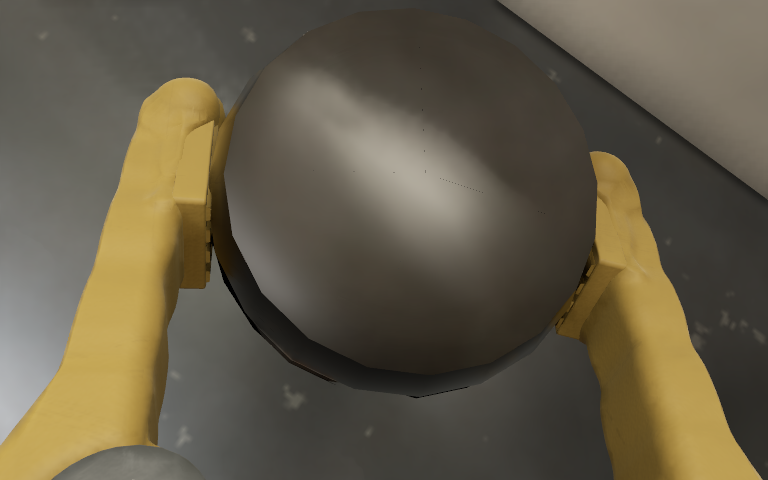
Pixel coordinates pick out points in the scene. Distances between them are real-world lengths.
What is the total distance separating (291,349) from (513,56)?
6.8cm

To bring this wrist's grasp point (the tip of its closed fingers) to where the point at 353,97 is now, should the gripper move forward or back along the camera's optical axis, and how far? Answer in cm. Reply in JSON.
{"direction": "back", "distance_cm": 3.8}

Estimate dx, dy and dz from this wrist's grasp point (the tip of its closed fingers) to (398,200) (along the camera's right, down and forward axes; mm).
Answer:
(0, 10, -40)

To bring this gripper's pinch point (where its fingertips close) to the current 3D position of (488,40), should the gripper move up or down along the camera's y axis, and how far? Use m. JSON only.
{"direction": "up", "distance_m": 0.022}

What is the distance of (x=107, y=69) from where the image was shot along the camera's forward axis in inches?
11.94

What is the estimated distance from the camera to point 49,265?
281 millimetres

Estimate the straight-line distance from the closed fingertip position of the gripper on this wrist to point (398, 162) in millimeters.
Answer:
39

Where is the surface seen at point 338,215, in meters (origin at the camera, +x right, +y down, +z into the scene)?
(-0.008, -0.004, 0.092)

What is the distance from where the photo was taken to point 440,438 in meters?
0.299

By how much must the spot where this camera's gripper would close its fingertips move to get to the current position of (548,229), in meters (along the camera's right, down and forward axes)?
(0.027, 0.015, -0.037)

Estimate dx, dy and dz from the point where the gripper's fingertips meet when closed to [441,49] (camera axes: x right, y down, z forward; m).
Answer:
(0.008, -0.018, -0.033)

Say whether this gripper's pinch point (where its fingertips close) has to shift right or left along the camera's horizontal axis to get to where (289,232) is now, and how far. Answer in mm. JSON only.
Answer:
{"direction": "left", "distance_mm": 18}

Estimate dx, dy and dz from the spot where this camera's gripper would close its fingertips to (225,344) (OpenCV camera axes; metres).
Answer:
(-0.084, 0.070, 0.154)

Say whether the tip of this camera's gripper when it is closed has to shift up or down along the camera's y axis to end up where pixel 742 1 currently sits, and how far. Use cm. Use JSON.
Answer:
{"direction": "up", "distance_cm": 9.5}

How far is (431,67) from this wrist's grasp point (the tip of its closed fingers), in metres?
0.038

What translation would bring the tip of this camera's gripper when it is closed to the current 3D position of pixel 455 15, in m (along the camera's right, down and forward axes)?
(0.042, -0.123, 0.211)

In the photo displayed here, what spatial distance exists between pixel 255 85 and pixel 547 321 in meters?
0.066

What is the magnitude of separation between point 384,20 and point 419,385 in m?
0.066

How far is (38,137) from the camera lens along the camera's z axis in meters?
0.291

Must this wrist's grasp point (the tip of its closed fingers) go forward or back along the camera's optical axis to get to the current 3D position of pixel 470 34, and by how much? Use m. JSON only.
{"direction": "back", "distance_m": 0.029}
